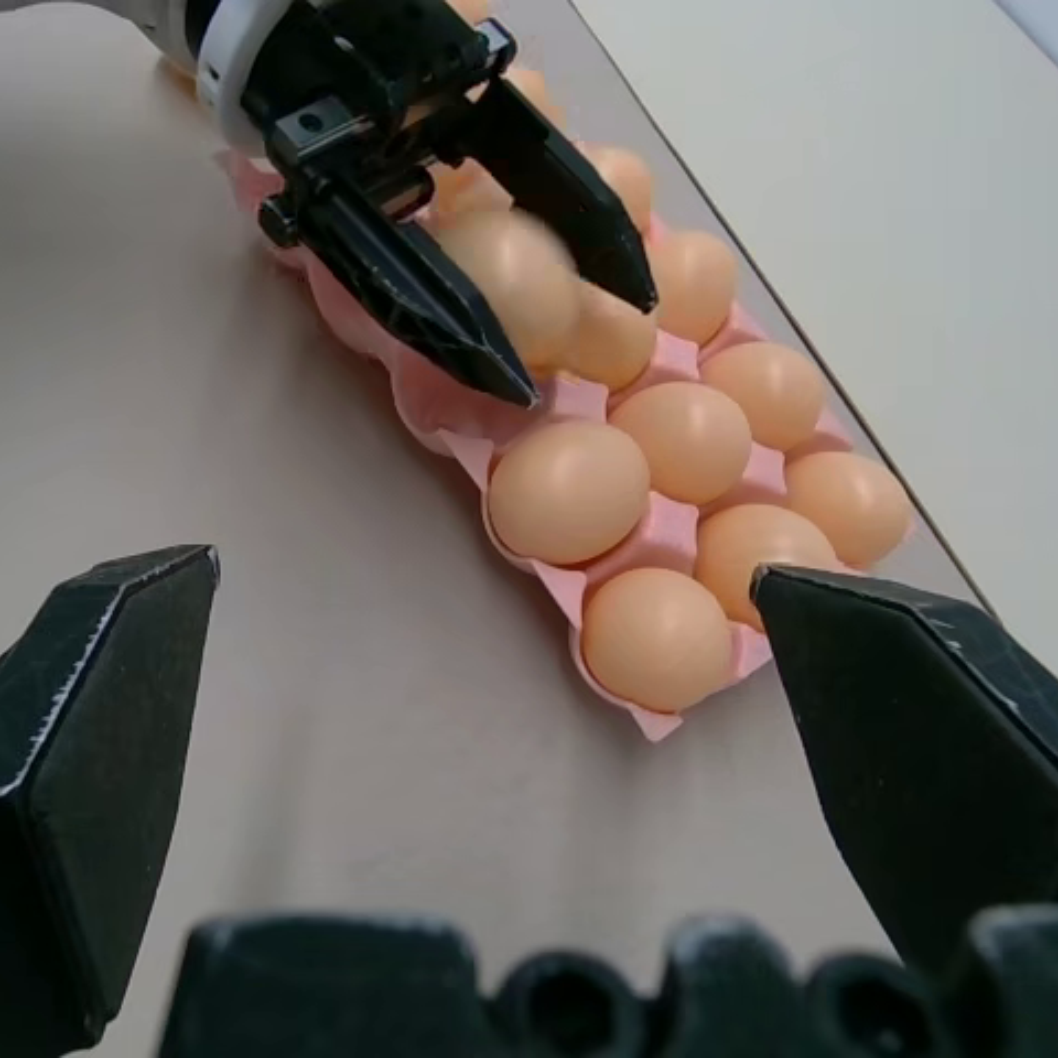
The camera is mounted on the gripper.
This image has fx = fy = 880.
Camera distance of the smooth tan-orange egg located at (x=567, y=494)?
23.0cm from the camera.
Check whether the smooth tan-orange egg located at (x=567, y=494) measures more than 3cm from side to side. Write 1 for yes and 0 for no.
1
